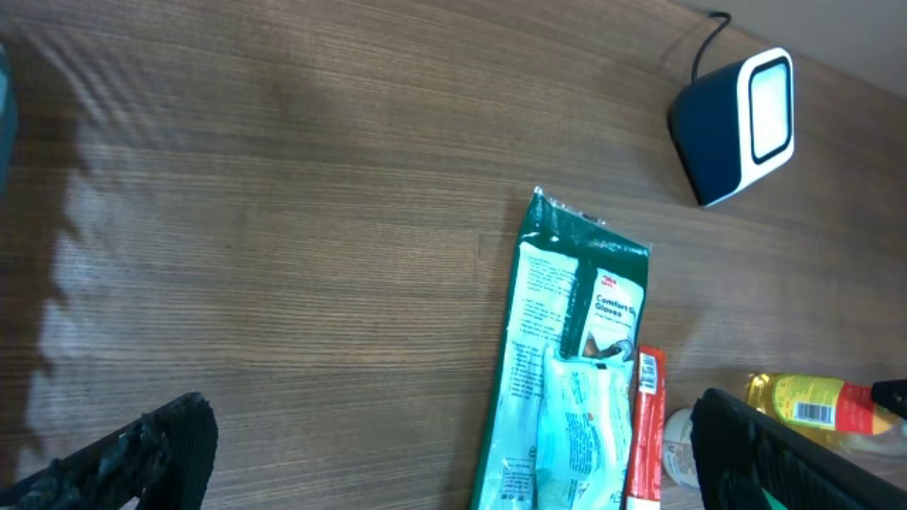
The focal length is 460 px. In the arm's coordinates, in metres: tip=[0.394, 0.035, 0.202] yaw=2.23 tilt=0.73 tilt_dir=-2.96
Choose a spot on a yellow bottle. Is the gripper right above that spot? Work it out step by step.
Yellow bottle: pixel (824, 405)
Spot straight below the gripper: (322, 365)
Offset right in the image ≈ 0.400 m
Offset up in the image ≈ -0.035 m
Image right, in the arm's axes = (cos(yaw), sin(yaw)) = (cos(2.23), sin(2.23)) = (-0.612, 0.790)
Image up, in the arm's axes = (-sin(yaw), cos(yaw)) = (-0.790, -0.612)
Move = offset right × image right + offset up × image up = 0.400 × (-0.612, 0.790) + (-0.035) × (-0.790, -0.612) = (-0.217, 0.337) m
New position = tip + move = (0.394, 0.035) + (-0.217, 0.337) = (0.177, 0.372) m
Distance to move = √((-0.217)² + 0.337²) = 0.401 m
Lined up (within 0.02 m)? 0.401 ≥ 0.02, so no
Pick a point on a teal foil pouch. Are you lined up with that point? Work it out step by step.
Teal foil pouch: pixel (581, 267)
Spot straight below the gripper: (322, 365)
Offset right in the image ≈ 0.196 m
Offset up in the image ≈ 0.076 m
Image right, in the arm's axes = (cos(yaw), sin(yaw)) = (cos(2.23), sin(2.23)) = (-0.612, 0.790)
Image up, in the arm's axes = (-sin(yaw), cos(yaw)) = (-0.790, -0.612)
Move = offset right × image right + offset up × image up = 0.196 × (-0.612, 0.790) + 0.076 × (-0.790, -0.612) = (-0.180, 0.108) m
New position = tip + move = (0.394, 0.035) + (-0.180, 0.108) = (0.214, 0.143) m
Distance to move = √((-0.180)² + 0.108²) = 0.210 m
Lined up (within 0.02 m)? 0.210 ≥ 0.02, so no
